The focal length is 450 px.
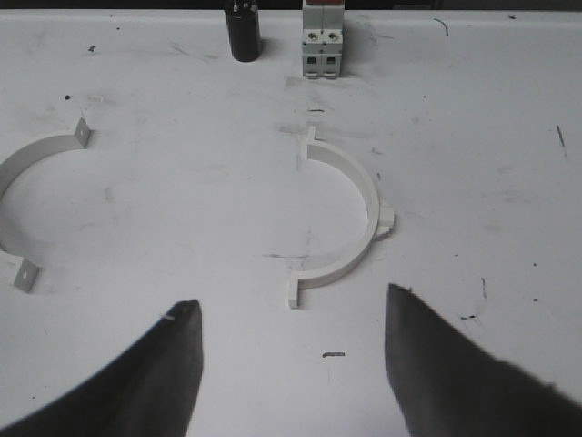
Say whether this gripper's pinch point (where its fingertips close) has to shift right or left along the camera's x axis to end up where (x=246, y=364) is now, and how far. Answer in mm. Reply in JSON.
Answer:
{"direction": "left", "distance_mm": 31}

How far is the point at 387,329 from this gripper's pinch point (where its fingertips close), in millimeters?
23

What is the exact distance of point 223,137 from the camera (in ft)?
1.302

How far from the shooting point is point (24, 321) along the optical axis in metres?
0.323

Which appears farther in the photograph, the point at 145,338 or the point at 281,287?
the point at 281,287

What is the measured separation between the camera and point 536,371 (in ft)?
0.974

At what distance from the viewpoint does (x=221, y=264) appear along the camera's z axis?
13.39 inches

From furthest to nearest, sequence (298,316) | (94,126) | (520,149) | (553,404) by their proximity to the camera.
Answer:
1. (94,126)
2. (520,149)
3. (298,316)
4. (553,404)

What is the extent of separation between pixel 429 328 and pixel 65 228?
0.335 metres

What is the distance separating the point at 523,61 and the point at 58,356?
0.466 meters

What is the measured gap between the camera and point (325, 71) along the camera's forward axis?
1.376 feet

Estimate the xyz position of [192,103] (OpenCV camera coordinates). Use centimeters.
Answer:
(-8.9, -9.7, 41.7)

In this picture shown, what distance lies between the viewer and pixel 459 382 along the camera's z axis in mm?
74

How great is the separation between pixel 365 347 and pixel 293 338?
0.050 meters

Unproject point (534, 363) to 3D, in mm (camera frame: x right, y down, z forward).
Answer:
(163, 103, 299)

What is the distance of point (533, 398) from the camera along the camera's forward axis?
2.69 inches

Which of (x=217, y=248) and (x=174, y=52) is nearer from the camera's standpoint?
(x=217, y=248)

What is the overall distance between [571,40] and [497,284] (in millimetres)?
278

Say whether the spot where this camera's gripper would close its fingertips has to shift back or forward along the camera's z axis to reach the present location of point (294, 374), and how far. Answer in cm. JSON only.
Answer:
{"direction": "forward", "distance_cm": 18.4}

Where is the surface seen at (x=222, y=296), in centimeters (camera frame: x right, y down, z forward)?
(-4.8, 6.5, 32.9)

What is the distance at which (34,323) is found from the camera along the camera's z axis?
32.2 cm

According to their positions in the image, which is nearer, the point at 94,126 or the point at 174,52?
the point at 94,126

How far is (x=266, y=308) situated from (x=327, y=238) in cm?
7.1

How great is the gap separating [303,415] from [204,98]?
0.282m

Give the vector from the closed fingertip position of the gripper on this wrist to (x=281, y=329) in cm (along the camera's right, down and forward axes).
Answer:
(-0.8, 5.3, 19.9)

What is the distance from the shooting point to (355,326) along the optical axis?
0.315m

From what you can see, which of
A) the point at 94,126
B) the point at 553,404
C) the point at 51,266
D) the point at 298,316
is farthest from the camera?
the point at 94,126
